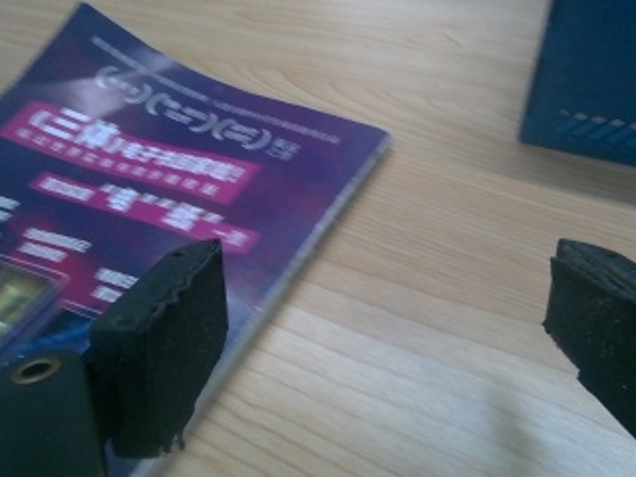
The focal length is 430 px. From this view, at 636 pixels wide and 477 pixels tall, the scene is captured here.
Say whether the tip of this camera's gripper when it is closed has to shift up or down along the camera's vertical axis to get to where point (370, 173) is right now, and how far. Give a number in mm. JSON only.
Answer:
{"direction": "up", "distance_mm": 34}

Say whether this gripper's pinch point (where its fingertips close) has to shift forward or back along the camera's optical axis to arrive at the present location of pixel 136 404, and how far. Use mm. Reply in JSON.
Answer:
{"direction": "back", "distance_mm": 46}

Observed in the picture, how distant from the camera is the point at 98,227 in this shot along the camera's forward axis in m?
0.18

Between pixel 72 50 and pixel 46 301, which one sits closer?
pixel 46 301

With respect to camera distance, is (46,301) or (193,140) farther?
(193,140)

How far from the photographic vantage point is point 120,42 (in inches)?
9.19

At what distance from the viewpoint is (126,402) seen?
0.215ft

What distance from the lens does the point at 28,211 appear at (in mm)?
191

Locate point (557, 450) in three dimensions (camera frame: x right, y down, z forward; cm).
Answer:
(6.5, 5.7, 11.2)

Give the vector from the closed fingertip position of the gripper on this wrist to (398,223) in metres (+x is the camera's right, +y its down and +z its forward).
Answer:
(0.015, -0.012, 0.055)

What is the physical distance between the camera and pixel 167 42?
0.28m

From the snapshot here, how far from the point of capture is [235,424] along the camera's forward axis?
13.2 centimetres

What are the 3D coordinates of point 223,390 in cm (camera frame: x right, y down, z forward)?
(-3.0, 4.8, 13.9)

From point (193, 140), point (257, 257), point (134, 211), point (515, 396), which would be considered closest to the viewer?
point (515, 396)

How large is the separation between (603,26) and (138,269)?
181 mm

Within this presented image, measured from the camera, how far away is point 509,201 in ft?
0.54

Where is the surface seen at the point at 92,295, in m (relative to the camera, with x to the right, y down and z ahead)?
(-0.080, 0.020, 0.160)

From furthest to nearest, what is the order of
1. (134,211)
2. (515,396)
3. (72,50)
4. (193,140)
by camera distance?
1. (72,50)
2. (193,140)
3. (134,211)
4. (515,396)

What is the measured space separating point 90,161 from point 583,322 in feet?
0.68

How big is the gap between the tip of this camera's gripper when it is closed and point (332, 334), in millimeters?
43

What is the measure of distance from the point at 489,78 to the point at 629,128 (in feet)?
0.25

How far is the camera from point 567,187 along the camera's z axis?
0.16 meters

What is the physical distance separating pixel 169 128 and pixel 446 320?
155mm

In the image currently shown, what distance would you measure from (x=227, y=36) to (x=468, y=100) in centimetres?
16.1

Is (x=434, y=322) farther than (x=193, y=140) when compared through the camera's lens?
No

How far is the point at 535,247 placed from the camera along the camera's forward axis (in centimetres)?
15.0

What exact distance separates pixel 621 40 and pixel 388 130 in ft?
0.31
